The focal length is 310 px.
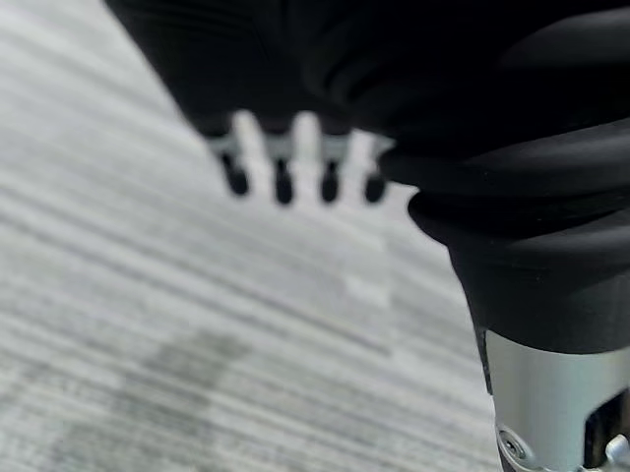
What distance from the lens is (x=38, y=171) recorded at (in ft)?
1.049

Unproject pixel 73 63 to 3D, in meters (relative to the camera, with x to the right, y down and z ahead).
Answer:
(-0.344, -0.263, 0.424)

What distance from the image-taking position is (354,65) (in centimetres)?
6.3

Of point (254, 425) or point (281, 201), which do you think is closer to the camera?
point (281, 201)

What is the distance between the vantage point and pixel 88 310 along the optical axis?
264mm

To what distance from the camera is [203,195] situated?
397 mm

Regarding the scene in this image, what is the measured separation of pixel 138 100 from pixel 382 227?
0.404 m

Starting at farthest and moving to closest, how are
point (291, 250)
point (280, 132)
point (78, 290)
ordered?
point (291, 250) > point (78, 290) > point (280, 132)

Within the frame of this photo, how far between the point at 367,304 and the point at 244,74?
13.38 inches

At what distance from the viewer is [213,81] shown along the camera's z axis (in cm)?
8.7

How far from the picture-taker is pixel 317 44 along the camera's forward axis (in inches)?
2.57

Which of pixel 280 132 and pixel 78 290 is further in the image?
pixel 78 290

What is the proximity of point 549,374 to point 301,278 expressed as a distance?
309 millimetres

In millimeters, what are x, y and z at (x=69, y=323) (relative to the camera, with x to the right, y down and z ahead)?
(-206, 57, 252)

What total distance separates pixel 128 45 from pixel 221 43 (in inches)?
22.61

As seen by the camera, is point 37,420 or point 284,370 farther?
point 284,370

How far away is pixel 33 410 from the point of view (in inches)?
8.27

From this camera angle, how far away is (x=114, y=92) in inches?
16.93

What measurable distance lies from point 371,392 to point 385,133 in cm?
30.9

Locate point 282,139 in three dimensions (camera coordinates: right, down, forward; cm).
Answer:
(-1.6, -4.6, 12.4)

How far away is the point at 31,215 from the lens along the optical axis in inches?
11.44

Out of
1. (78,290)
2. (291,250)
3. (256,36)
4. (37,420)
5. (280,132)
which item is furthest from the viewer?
(291,250)

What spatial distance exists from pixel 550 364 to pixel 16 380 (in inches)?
12.31
